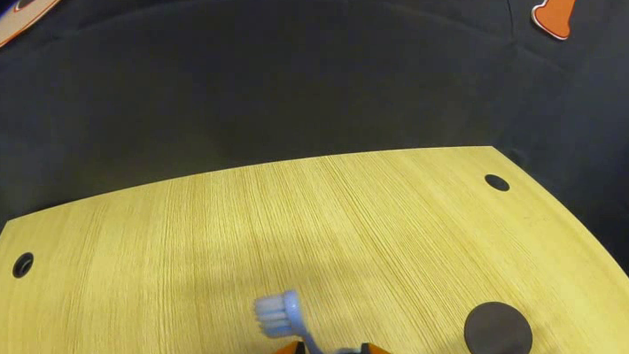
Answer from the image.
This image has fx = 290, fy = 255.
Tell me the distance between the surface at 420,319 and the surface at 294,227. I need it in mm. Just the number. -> 200
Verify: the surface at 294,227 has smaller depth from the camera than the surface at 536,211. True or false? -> True
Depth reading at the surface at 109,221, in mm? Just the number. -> 345
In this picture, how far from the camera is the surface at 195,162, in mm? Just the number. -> 416
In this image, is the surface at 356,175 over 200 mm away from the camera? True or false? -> True
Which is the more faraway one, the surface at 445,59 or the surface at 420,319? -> surface at 445,59
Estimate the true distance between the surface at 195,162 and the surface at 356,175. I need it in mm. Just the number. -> 258
